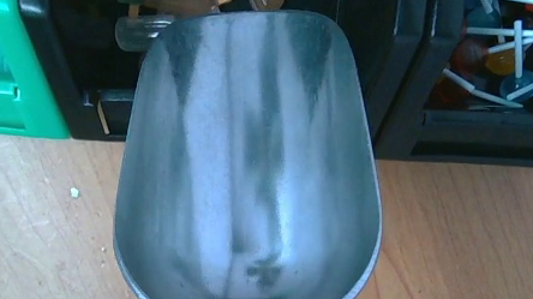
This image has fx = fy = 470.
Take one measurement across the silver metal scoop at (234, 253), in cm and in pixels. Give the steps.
Physical span ≈ 5.3 cm
Endpoints: (115, 253), (376, 253)
Apparent span = 376 − 115 = 261 px
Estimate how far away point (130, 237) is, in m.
0.101
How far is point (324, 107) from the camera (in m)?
0.121
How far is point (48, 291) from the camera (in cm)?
23.4
